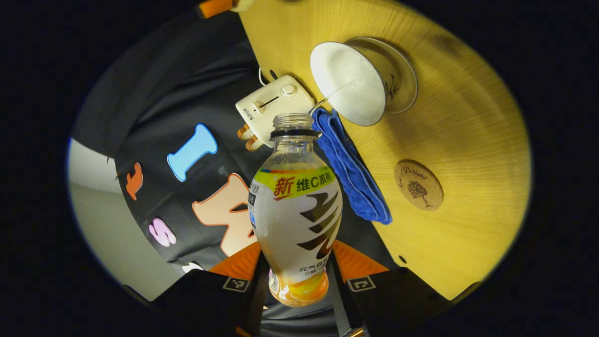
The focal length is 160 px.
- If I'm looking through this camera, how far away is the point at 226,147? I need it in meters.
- 0.650m.
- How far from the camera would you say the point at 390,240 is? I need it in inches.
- 19.1in.
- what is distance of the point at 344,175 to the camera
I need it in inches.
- 16.4in.
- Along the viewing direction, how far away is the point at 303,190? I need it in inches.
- 3.4in.
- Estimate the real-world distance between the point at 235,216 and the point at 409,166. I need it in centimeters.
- 66.9cm.
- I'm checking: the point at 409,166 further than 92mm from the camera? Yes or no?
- Yes.
